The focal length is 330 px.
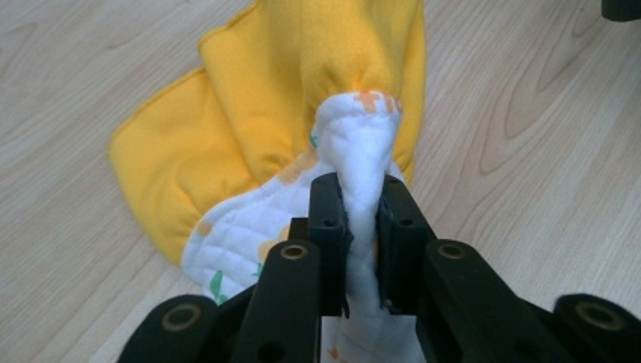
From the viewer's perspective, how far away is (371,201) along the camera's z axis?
8.6 centimetres

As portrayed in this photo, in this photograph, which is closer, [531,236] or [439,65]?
[531,236]

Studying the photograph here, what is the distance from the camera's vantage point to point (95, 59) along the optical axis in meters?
0.199

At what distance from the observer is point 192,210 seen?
12.8cm

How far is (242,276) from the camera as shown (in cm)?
12.0

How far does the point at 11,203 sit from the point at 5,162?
0.025 m

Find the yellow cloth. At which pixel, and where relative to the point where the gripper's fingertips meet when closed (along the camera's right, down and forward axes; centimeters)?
[250, 114], offset (-3.7, -3.3, 1.2)

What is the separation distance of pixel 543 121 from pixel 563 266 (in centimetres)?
8.3

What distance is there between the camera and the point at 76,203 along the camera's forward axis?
17.6 cm

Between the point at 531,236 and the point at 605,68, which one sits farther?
the point at 605,68

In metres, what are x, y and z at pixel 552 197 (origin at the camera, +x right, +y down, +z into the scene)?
(0.129, 0.009, 0.181)

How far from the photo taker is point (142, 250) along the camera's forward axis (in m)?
0.170

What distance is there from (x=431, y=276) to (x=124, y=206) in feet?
0.551

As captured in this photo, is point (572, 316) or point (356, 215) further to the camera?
point (356, 215)

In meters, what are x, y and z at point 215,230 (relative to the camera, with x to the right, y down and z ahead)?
(-0.040, 0.019, 0.125)

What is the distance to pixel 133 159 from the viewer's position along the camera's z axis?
148 millimetres

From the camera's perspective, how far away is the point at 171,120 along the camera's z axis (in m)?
0.148

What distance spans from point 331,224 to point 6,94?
0.751 ft
